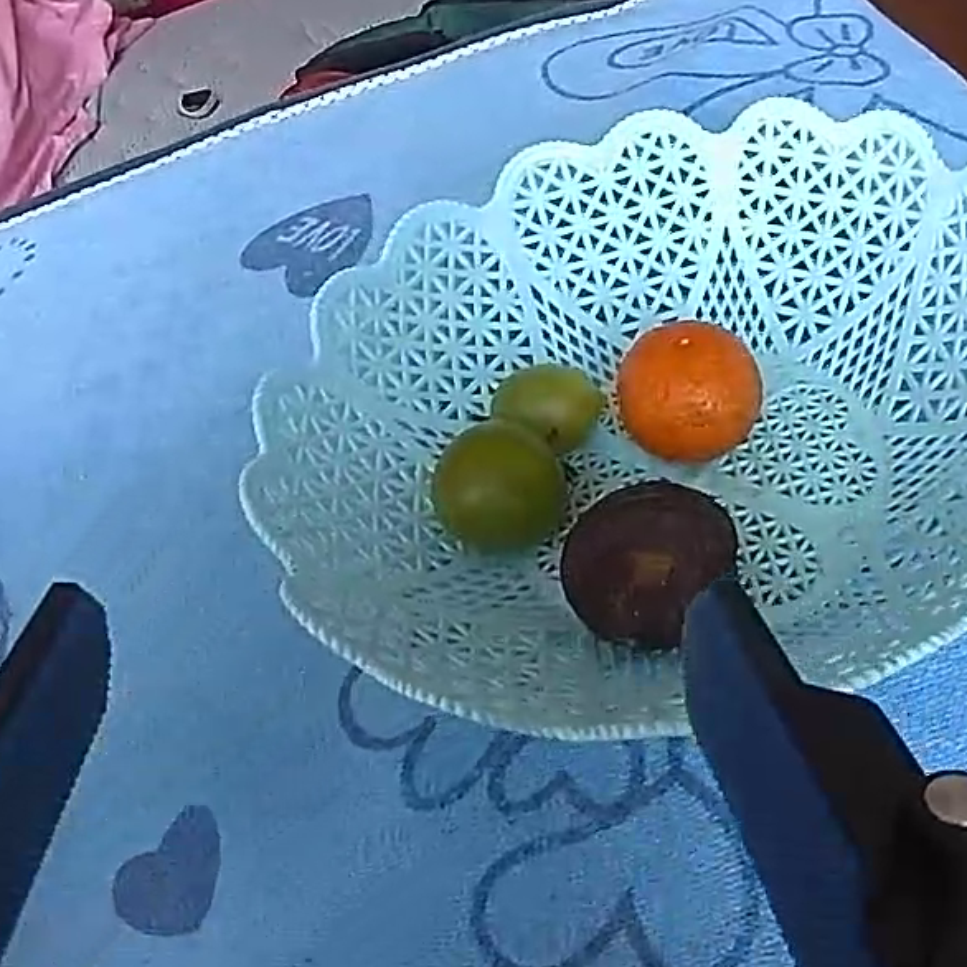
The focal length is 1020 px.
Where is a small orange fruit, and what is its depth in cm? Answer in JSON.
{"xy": [687, 382], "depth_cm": 25.3}
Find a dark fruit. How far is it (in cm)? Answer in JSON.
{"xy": [649, 545], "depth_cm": 22.1}
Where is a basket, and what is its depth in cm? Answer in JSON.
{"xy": [915, 314], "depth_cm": 25.9}
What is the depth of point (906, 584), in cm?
20.5
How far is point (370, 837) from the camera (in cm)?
22.2
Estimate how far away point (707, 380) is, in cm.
25.2
